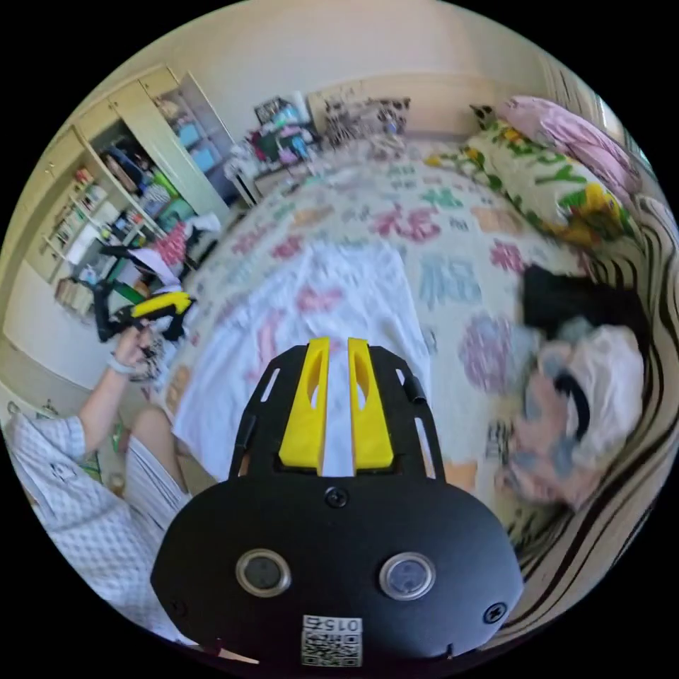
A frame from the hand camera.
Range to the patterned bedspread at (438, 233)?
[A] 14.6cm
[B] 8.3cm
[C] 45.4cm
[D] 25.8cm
C
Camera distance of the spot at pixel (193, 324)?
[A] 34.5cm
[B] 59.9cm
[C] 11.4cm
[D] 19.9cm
B
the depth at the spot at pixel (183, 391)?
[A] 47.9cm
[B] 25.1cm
A
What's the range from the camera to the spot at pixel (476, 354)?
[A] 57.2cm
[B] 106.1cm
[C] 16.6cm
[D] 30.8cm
D
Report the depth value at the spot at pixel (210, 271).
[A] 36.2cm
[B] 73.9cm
B
